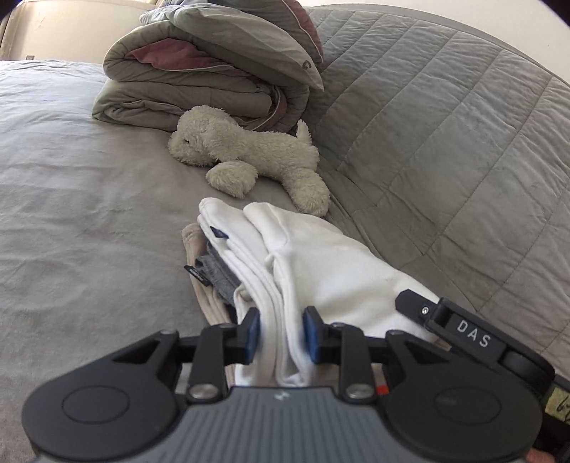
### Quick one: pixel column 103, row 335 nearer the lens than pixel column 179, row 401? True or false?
False.

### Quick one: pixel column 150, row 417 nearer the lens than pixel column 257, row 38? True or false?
True.

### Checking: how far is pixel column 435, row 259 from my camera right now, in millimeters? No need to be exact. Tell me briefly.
Depth: 397 millimetres.

